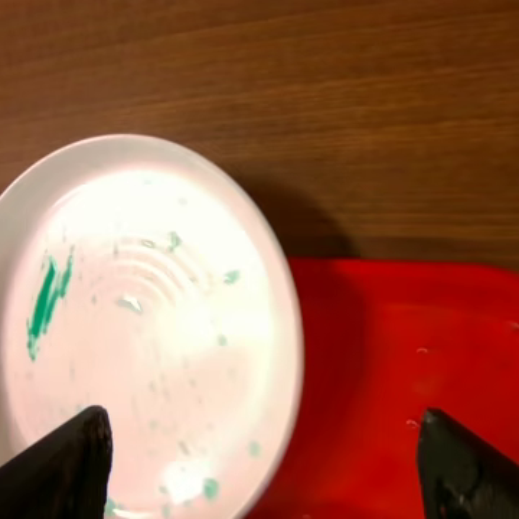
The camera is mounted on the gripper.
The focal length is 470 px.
**If you want to line up with the tray at (446, 336), is it a left or a right move?**
right

**Estimate the left/right move needed to align the gripper with the white plate at (126, 312). Give it in m.**
0.068 to the left

**Compute the distance along the gripper's forward axis from the finger tips to the tray at (446, 336). Give it in m.**
0.085

**Along the approach axis, how far is the white plate at (126, 312) ahead of the jaws? Give it in m.**
0.124

